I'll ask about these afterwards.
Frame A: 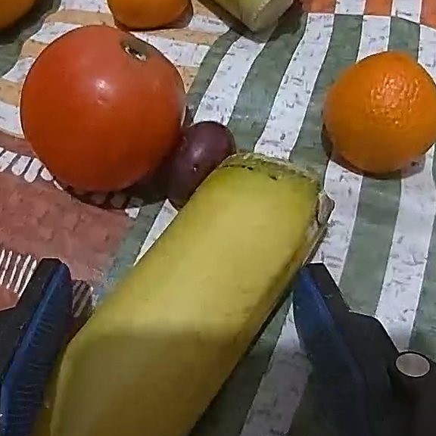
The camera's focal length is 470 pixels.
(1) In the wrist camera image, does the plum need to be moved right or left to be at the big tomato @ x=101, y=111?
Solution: Left.
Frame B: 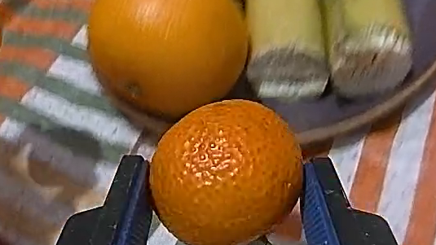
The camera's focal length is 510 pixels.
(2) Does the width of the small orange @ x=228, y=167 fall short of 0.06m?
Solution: Yes.
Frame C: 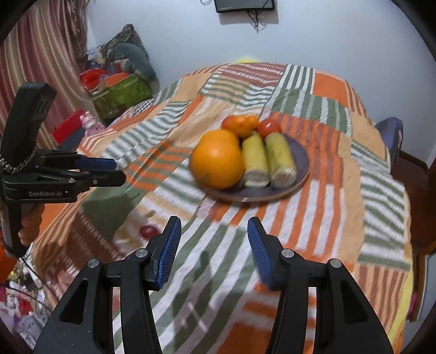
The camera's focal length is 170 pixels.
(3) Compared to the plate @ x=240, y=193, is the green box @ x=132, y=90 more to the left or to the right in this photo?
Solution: Left.
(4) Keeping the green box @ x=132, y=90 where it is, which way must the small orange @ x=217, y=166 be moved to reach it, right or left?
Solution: Left.
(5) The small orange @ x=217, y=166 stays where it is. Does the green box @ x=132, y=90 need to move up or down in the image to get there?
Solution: Down.
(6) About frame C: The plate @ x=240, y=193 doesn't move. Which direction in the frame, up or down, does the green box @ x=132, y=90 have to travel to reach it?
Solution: Down.
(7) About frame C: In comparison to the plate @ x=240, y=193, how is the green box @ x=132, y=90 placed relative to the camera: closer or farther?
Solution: Farther.
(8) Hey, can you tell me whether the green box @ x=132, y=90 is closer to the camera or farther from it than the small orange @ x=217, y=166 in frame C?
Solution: Farther.
